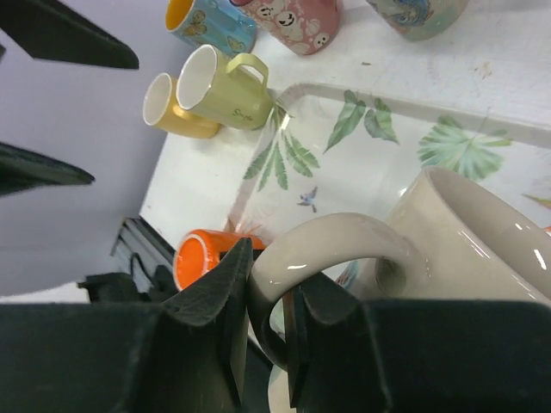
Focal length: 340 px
How much distance separates the camera from pixel (x=253, y=383) (mm)? Format: JSON

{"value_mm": 392}

camera distance: pixel (x=456, y=53) less than pixel (x=355, y=39)? Format: JSON

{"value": true}

How far back from the lens is pixel (x=527, y=271) (mm)? Format: JSON

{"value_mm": 143}

In three-dimensional space, how far apart are pixel (x=527, y=271) and pixel (x=458, y=116) (mm)? Format: JSON

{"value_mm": 207}

camera to pixel (x=531, y=88) distance pls
In mm, please. Format: JSON

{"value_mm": 279}

Does the gap between the lens and pixel (x=458, y=116) exceed 400 mm? Format: JSON

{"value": false}

How far does pixel (x=523, y=83) lie from the point of view of this shot (mm)? Format: JSON

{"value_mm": 284}

